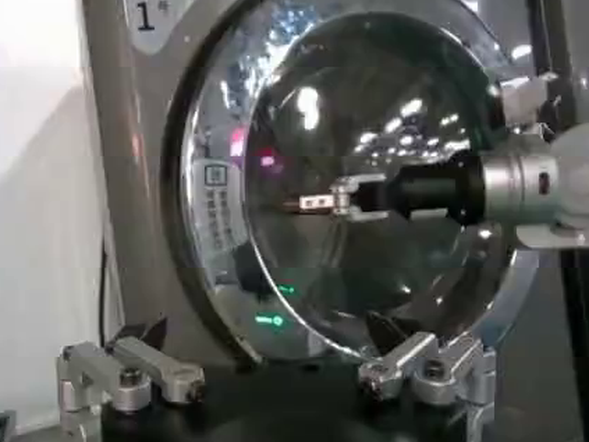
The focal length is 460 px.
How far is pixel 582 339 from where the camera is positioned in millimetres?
752

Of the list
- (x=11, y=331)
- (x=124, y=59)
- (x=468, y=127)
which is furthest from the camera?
(x=11, y=331)

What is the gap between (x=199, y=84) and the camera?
51.6cm

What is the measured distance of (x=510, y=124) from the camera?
0.418 meters

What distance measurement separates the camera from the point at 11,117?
112.2cm

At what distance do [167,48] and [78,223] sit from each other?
2.632ft

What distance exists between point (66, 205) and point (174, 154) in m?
0.793

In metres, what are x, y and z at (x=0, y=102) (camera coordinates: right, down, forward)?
(-0.761, -0.307, 1.115)

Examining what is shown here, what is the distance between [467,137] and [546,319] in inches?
12.29

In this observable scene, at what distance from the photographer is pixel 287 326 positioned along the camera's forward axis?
1.696ft

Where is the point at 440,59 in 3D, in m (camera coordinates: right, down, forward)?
(0.196, -0.219, 0.642)

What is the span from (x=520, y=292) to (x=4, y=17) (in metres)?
1.333

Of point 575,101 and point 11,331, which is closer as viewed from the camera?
point 575,101

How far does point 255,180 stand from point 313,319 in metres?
0.176

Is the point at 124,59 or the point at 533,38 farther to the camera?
the point at 533,38

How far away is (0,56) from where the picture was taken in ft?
3.689

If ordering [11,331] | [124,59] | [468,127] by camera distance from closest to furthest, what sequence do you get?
1. [124,59]
2. [468,127]
3. [11,331]

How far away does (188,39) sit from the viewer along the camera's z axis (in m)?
0.519

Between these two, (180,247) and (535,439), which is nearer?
(180,247)

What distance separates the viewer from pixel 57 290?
1.122 metres

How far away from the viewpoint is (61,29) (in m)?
1.194

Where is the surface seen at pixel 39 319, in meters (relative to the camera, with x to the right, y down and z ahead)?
(-0.641, 0.249, 1.097)

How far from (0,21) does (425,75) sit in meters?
1.117
